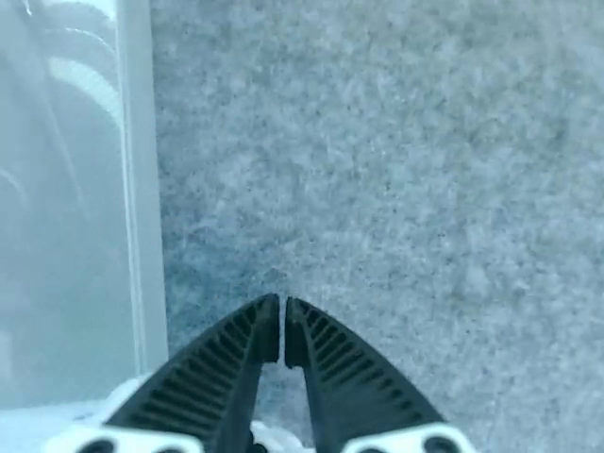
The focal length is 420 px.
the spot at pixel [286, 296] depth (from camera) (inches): 5.3
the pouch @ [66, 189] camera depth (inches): 5.2
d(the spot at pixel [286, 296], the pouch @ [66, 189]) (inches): 3.0
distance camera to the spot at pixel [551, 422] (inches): 5.2
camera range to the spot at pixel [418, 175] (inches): 5.6
